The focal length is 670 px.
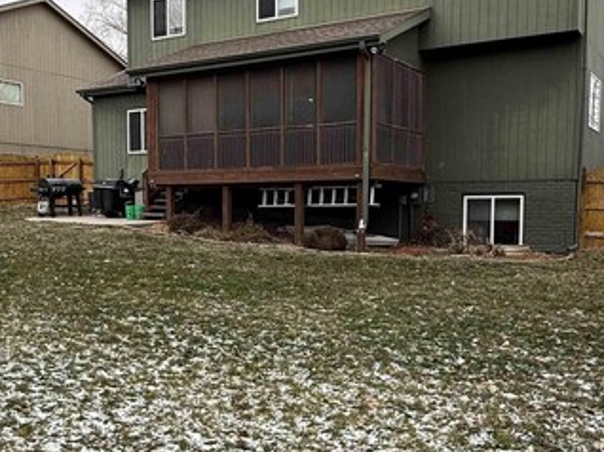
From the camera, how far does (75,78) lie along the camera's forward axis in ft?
91.5

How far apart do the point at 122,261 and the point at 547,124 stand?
9403 mm

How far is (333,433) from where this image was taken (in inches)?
180

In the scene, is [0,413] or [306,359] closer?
[0,413]

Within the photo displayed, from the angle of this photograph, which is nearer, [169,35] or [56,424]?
[56,424]

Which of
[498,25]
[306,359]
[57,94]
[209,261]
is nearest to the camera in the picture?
[306,359]

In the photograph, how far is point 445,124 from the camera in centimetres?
1584

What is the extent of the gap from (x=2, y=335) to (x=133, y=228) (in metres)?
8.91

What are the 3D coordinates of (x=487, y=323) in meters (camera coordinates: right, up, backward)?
(2.10, -1.13, -7.79)

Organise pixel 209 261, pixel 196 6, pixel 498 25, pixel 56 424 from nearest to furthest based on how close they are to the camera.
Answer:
pixel 56 424 < pixel 209 261 < pixel 498 25 < pixel 196 6

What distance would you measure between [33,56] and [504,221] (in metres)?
19.8

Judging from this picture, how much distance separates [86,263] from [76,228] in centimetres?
497

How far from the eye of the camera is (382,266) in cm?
1156

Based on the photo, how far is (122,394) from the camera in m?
5.15

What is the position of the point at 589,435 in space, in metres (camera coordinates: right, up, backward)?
(1.97, -1.46, -4.71)

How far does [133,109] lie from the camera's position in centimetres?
1971

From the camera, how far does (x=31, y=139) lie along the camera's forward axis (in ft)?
86.4

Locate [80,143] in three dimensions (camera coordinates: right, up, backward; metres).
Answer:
(-9.50, 3.52, -28.30)

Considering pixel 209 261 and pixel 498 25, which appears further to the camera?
pixel 498 25

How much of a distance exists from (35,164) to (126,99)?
201 inches

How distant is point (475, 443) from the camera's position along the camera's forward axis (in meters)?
4.50

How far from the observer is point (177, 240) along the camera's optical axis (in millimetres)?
13644

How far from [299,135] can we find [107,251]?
483 cm
